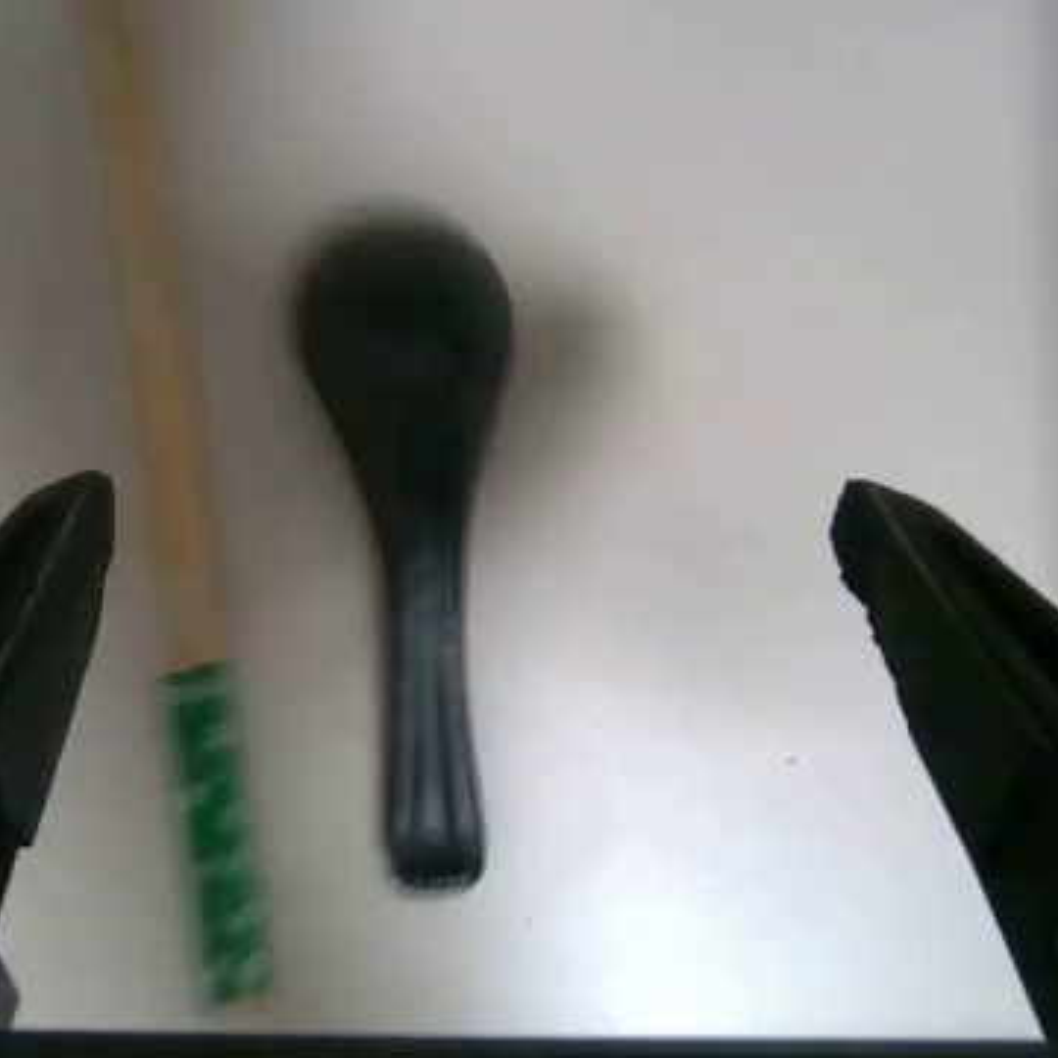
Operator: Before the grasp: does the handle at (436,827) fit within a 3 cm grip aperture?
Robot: Yep
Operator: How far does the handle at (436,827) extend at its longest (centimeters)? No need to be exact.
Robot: 8 cm
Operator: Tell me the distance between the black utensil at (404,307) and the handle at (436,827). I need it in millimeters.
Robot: 117 mm
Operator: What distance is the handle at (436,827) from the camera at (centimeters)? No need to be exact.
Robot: 22 cm
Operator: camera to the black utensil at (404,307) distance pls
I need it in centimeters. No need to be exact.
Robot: 21 cm
